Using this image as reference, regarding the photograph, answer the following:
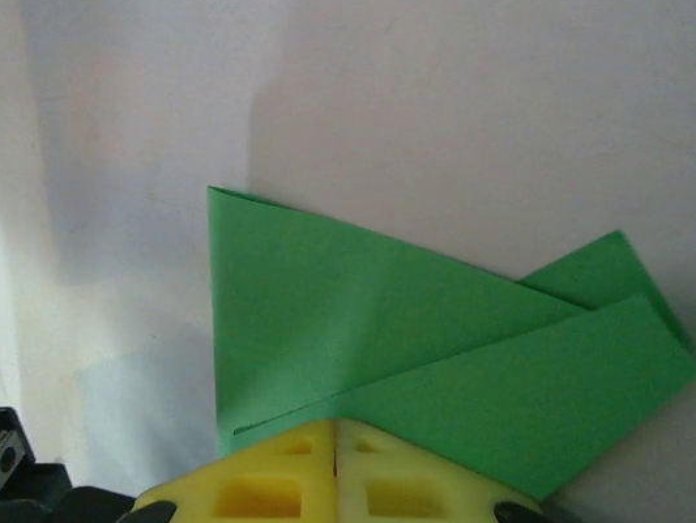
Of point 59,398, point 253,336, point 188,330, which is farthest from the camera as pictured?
point 59,398

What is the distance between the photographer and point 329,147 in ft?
0.275

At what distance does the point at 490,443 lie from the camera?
0.237 ft

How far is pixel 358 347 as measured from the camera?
87mm

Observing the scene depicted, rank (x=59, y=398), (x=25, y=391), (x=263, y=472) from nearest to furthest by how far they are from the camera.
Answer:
(x=263, y=472) < (x=59, y=398) < (x=25, y=391)

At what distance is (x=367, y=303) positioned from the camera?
0.084m

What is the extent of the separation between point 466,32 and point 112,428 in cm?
20.0

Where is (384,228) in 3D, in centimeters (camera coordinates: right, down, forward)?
(0.6, -0.5, 7.9)

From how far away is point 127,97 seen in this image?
0.133 metres

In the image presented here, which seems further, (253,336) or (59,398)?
(59,398)

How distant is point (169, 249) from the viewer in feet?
0.435

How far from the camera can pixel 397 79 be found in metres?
0.072

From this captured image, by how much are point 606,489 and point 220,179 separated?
0.286ft

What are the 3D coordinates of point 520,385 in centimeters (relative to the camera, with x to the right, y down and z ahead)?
(2.2, 1.6, 6.7)

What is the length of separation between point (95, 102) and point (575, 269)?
0.142m

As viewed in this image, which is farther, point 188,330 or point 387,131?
point 188,330

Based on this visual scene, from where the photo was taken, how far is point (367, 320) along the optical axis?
8.5 cm

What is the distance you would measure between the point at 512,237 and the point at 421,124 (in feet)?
0.065

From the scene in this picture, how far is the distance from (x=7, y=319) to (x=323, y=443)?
328mm

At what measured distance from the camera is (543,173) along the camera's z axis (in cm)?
6.0

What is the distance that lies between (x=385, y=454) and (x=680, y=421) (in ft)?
0.127

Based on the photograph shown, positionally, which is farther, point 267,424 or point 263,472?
point 267,424

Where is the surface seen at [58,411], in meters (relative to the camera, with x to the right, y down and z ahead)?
(-0.156, 0.081, 0.268)
